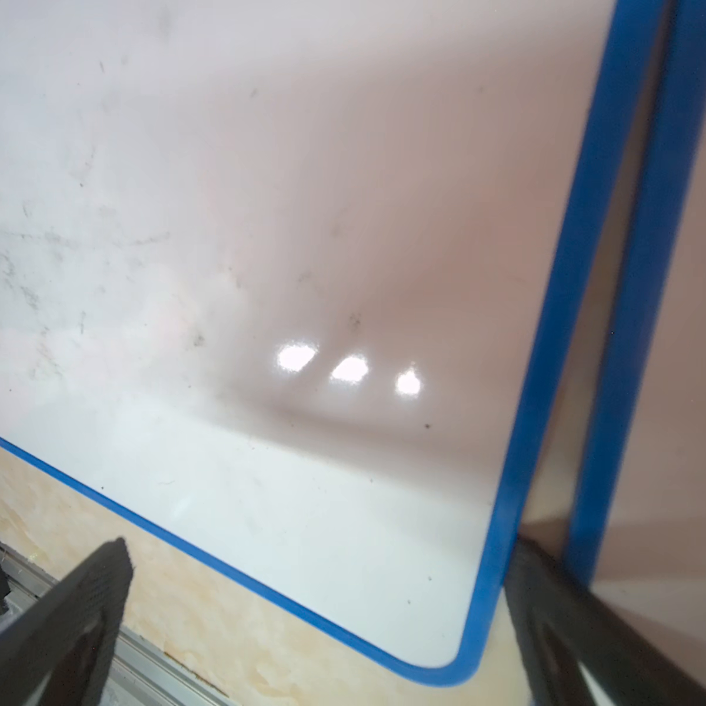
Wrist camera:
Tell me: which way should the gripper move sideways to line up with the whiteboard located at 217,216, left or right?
left

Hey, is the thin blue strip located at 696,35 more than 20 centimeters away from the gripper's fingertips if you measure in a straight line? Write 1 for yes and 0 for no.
0

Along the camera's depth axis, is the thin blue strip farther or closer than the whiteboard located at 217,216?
closer

